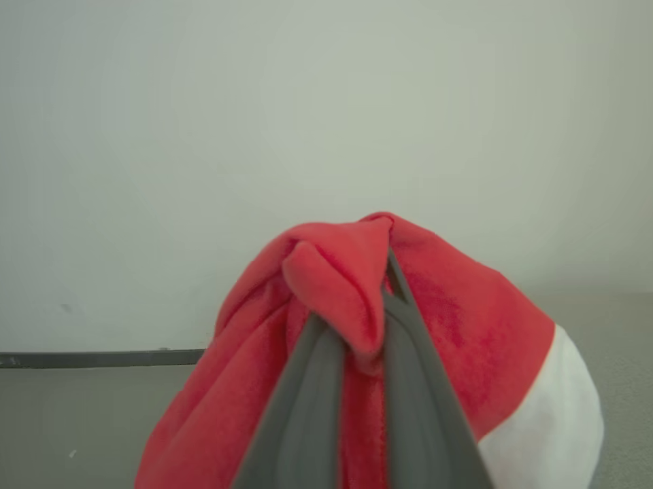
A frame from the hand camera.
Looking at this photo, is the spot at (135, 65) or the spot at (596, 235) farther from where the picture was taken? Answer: the spot at (596, 235)
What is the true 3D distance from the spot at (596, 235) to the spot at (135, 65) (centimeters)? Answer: 105.1 cm
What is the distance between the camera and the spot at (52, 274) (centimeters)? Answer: 71.5 cm
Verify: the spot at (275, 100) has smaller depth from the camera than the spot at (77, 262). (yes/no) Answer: yes
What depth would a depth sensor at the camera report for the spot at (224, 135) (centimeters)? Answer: 62.7 cm
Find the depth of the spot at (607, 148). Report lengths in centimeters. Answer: 68.4 cm
